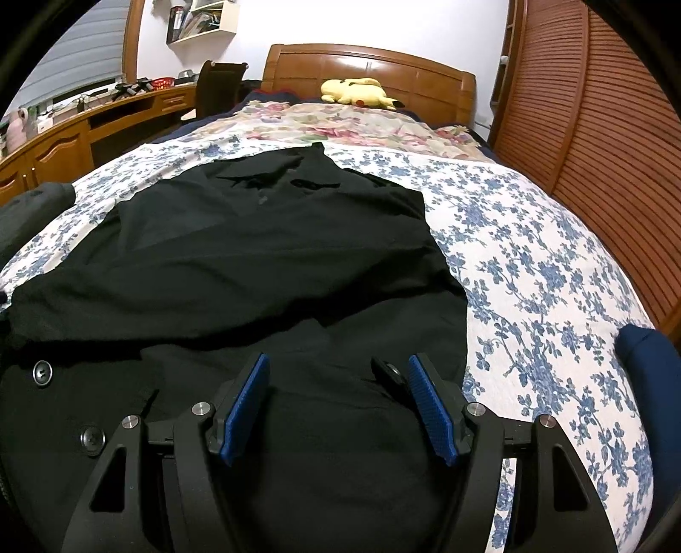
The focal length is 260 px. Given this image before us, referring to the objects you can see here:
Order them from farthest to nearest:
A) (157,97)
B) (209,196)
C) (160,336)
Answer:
(157,97) > (209,196) > (160,336)

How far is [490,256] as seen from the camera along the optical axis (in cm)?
29.6

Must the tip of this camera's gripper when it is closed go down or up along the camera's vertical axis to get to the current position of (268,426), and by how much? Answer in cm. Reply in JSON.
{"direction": "down", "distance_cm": 2.4}

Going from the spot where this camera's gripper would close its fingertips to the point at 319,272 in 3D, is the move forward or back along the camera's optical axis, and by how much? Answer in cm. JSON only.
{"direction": "forward", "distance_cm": 4.9}

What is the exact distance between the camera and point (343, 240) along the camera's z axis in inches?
8.98

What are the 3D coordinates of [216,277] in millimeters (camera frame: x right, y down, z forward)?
(-83, -8, 165)

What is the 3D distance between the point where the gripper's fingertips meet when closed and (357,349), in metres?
0.036

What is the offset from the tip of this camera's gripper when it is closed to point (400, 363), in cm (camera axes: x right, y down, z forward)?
(3.8, 1.1, 3.3)

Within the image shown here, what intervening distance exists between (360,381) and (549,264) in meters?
0.344

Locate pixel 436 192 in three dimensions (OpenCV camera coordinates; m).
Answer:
(0.171, -0.172, 0.427)

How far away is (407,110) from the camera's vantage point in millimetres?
1214

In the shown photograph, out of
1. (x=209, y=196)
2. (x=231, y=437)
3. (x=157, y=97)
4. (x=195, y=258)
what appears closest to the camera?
(x=231, y=437)

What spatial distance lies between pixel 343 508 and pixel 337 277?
0.139 metres

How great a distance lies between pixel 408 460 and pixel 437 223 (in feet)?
1.027

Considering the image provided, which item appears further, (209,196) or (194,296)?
(209,196)

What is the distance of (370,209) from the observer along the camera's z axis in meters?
0.270

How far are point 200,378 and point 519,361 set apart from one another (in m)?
0.242

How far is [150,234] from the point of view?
0.739 ft

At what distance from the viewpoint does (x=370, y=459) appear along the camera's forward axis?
0.313 feet

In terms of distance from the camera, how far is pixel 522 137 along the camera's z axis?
81.8 cm

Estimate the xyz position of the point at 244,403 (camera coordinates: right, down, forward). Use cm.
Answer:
(-3.3, 3.9, 8.1)

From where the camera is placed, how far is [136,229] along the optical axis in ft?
0.737

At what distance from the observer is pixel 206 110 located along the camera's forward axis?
3.167 feet

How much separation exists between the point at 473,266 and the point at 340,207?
6.44 inches

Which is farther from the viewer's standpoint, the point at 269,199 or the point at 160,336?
the point at 269,199

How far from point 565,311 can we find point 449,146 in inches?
31.06
